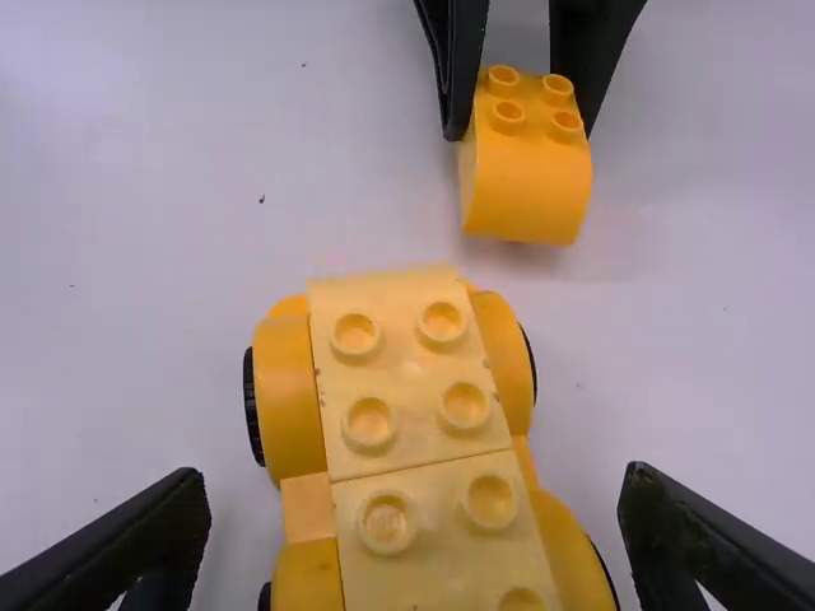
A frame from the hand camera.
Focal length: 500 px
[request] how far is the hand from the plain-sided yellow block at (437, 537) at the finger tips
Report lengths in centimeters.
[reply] 1.8
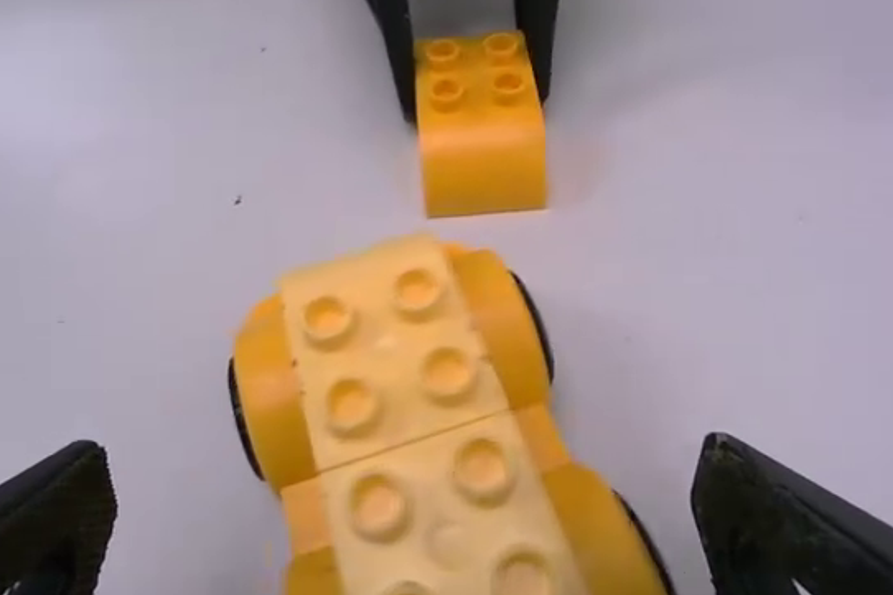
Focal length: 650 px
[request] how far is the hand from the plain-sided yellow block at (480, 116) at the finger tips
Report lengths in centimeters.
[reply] 10.1
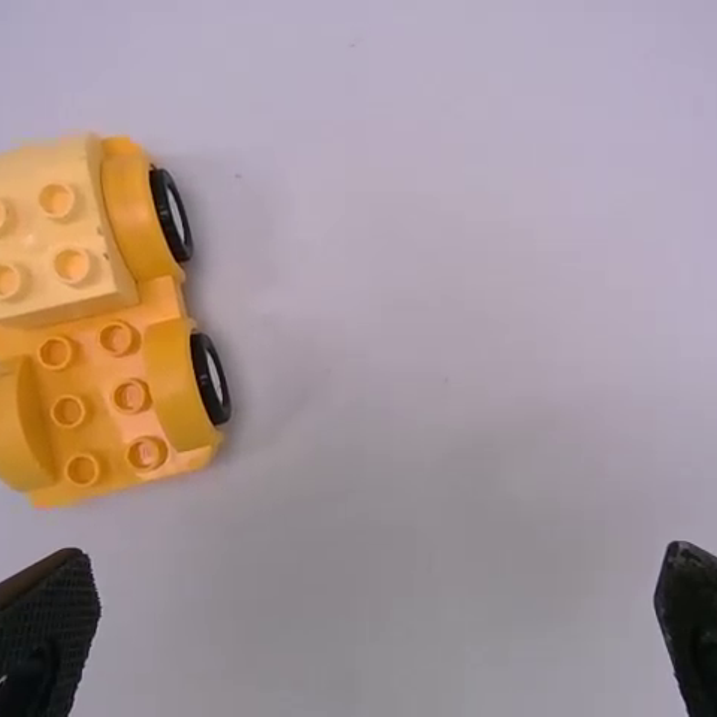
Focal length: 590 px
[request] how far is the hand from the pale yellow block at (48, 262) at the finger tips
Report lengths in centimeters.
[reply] 10.7
